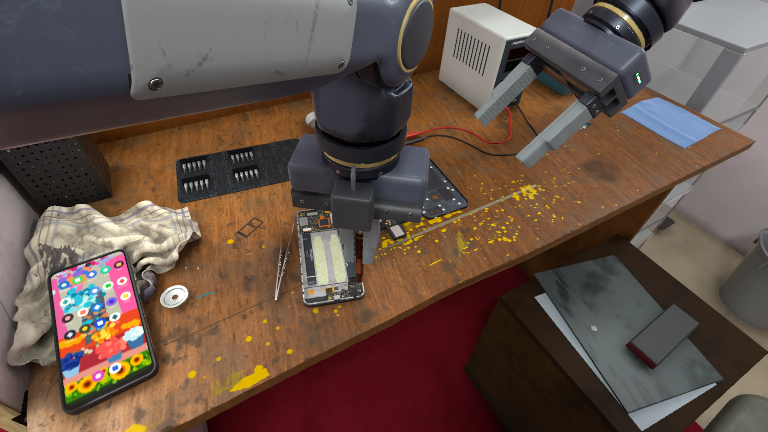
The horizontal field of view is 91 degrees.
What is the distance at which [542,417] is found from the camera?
0.873 metres

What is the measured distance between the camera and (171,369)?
1.251ft

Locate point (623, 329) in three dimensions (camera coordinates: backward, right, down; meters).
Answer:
(-0.814, 0.511, 0.242)

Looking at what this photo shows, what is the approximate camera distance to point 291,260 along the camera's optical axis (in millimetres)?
482

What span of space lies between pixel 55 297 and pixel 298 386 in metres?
0.813

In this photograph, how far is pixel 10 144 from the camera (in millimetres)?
96

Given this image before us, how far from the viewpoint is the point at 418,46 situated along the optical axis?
0.225m

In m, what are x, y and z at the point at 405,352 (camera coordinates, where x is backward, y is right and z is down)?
(-1.191, 0.067, 0.427)

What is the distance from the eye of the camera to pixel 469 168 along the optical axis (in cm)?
63.1

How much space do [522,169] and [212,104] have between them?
578 mm

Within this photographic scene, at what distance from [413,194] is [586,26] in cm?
23.8

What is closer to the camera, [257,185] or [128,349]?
[128,349]

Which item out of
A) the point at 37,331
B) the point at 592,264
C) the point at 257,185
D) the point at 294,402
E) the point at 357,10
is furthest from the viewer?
the point at 294,402

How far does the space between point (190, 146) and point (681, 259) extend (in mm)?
1774

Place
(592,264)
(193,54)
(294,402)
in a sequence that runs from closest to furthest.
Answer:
(193,54)
(592,264)
(294,402)

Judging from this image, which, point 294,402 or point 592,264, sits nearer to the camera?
point 592,264

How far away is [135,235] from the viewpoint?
0.468 m

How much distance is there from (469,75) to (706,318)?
0.754 metres

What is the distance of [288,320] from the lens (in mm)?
425

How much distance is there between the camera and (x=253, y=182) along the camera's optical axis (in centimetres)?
57.6

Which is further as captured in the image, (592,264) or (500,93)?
(592,264)

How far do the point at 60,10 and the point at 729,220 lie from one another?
2083 mm

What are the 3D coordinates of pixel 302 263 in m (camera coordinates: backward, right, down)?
(-0.477, -0.102, 0.059)
